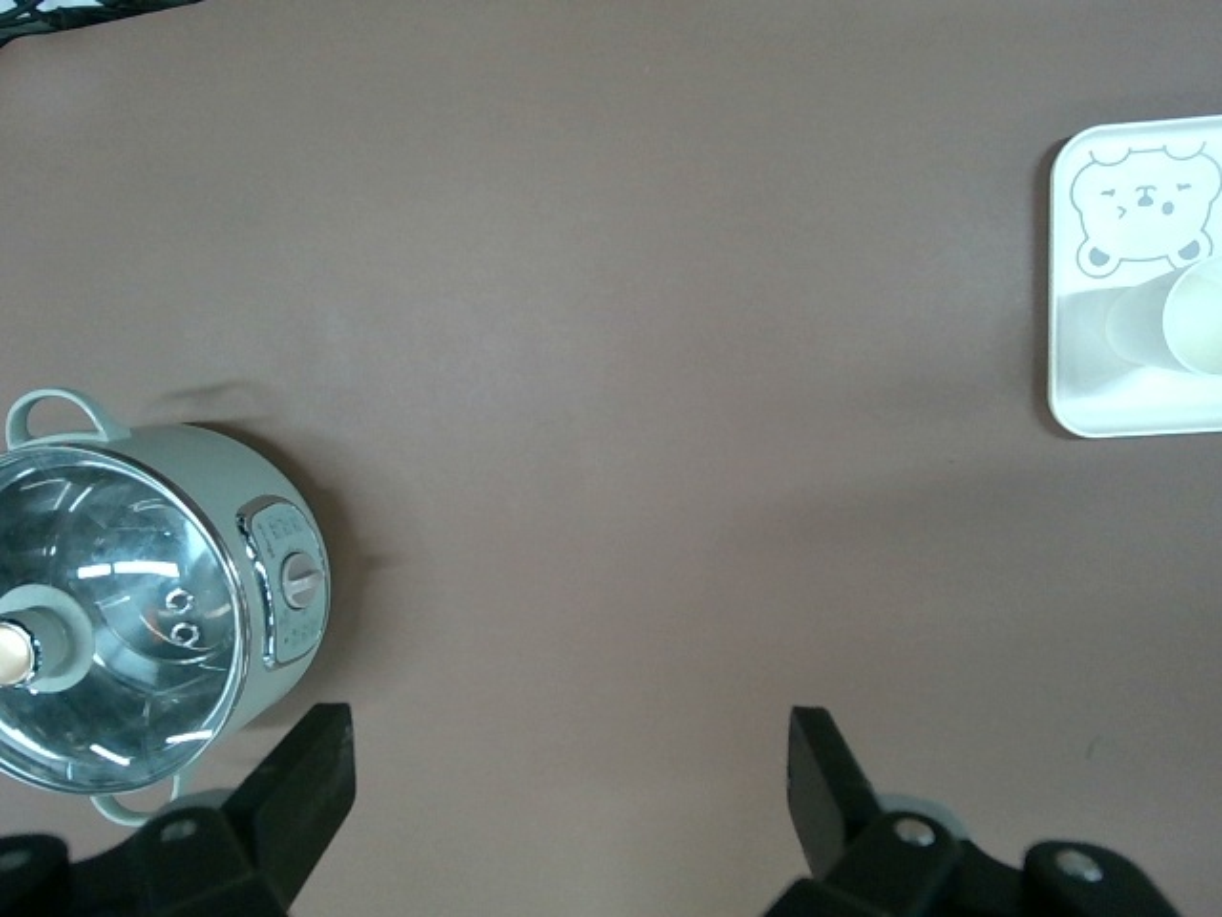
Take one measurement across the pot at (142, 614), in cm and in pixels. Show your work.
True span ≈ 25.0 cm
Edges: (165, 426), (165, 776)
Apparent span = 776 - 426 = 350 px
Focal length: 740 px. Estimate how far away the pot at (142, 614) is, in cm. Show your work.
Distance from the camera = focal length · true span / apparent span = 740 · 25.0 / 350 = 52.9 cm
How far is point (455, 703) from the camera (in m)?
0.62
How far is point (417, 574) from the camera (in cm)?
60.8
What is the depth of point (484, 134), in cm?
56.1
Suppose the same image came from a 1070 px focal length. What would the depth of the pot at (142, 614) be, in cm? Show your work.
Distance from the camera = focal length · true span / apparent span = 1070 · 25.0 / 350 = 76.4 cm
